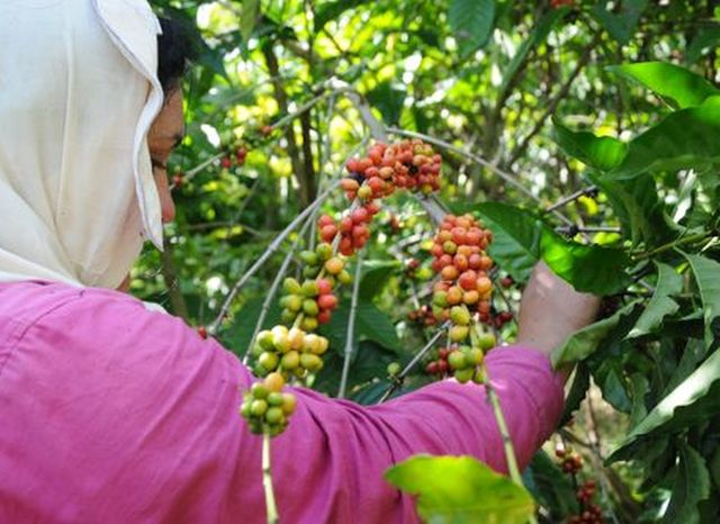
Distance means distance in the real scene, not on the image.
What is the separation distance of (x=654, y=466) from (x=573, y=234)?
359 millimetres

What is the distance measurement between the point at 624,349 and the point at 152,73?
717 millimetres

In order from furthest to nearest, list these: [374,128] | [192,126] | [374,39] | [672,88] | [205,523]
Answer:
[374,39] → [192,126] → [374,128] → [672,88] → [205,523]

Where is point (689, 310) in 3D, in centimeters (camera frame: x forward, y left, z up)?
(132, -44, -7)

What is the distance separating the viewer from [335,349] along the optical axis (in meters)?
2.07

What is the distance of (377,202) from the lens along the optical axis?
1.42m

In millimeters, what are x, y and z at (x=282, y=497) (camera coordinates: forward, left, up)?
(1063, 83, -254)

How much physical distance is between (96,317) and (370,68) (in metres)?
1.95

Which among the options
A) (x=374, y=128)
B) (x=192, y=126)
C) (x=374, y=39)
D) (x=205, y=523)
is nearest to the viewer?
(x=205, y=523)

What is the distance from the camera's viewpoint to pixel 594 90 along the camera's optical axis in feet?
11.1

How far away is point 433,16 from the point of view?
2.97m

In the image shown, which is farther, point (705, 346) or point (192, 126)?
point (192, 126)

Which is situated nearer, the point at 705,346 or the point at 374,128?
the point at 705,346

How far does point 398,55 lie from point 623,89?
0.74 metres

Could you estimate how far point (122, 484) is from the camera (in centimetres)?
101

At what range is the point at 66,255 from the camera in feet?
4.31

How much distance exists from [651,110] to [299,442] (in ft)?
7.37

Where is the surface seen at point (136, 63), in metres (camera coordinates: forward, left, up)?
(1.26, 0.29, 0.25)

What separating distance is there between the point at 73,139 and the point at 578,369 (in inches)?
29.2

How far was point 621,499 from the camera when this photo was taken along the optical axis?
286 centimetres

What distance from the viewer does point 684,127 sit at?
1138 mm

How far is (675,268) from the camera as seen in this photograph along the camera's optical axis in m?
1.36

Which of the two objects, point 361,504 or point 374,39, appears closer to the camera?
point 361,504
